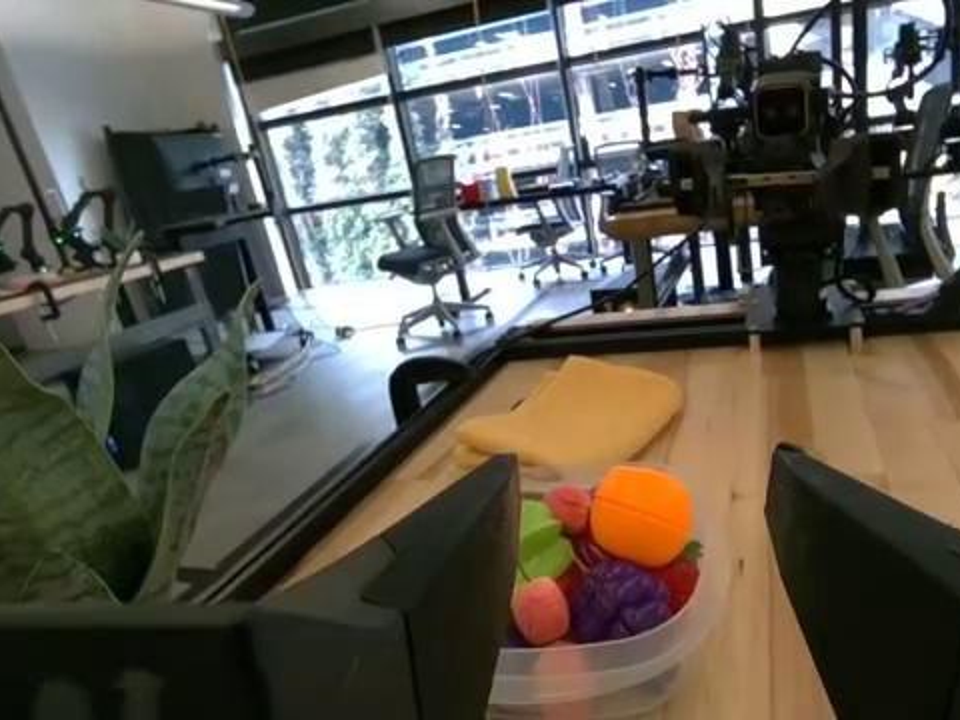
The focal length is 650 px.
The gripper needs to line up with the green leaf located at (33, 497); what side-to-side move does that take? 0.180 m to the left
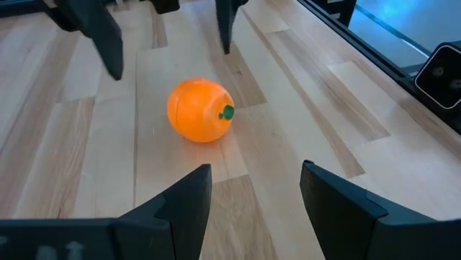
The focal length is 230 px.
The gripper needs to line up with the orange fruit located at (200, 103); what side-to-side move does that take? 0.036 m to the left
